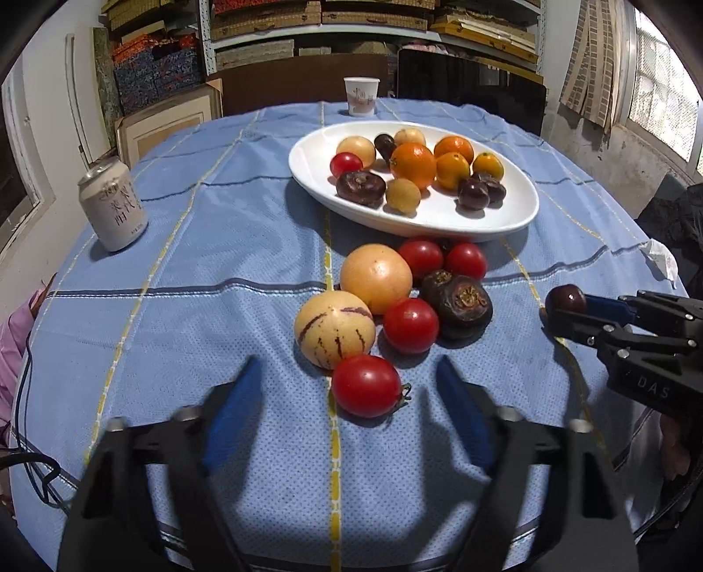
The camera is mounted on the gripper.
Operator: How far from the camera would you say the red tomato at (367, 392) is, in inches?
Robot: 4.3 in.
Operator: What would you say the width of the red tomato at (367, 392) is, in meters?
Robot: 0.030 m.
